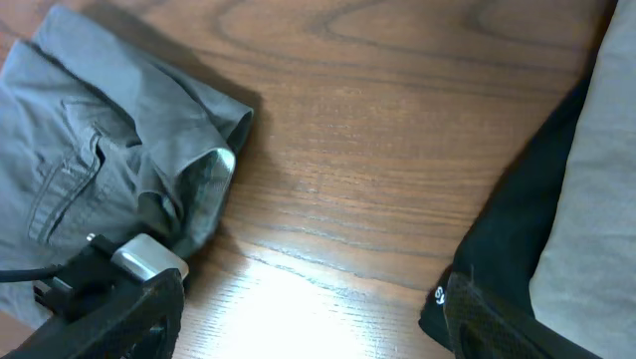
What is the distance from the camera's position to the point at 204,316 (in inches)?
12.57

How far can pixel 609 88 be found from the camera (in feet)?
0.778

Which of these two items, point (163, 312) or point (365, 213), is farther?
point (365, 213)

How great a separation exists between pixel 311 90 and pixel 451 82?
0.408ft

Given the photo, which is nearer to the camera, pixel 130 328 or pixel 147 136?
pixel 130 328

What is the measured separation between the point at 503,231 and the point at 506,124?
0.091 m

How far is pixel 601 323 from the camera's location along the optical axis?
0.733ft

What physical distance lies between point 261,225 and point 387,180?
0.413ft

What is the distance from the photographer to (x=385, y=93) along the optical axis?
0.953ft

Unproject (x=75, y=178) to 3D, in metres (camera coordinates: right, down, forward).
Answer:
(-0.242, -0.001, 0.316)

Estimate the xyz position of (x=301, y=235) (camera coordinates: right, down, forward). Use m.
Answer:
(-0.016, 0.053, 0.303)

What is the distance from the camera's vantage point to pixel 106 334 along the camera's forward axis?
0.060m

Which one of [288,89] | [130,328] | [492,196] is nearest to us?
[130,328]

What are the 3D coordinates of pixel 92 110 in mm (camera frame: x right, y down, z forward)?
(-221, -68, 311)

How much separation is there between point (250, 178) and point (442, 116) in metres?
0.184

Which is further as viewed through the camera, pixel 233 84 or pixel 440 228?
pixel 233 84

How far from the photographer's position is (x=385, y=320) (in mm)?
291

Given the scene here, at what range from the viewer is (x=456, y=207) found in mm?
281

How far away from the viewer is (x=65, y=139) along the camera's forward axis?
323mm

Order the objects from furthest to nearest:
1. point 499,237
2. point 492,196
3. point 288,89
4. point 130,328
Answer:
point 288,89, point 492,196, point 499,237, point 130,328

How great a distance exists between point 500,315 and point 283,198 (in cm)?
24.8

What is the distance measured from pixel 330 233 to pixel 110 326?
0.244m

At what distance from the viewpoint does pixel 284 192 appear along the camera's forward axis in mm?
306
